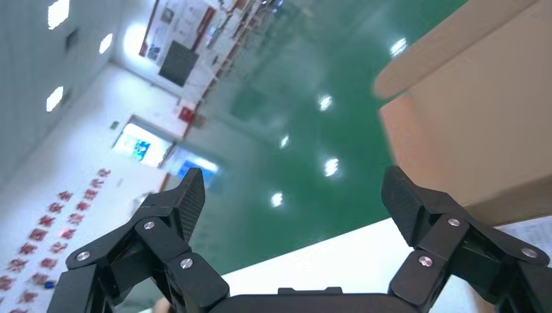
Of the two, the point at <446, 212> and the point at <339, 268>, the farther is the point at <339, 268>.
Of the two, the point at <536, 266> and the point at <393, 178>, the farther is the point at <393, 178>.
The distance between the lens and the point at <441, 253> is 3.3 inches.
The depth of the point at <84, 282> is 3.0 inches.
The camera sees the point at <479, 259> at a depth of 3.7 inches.
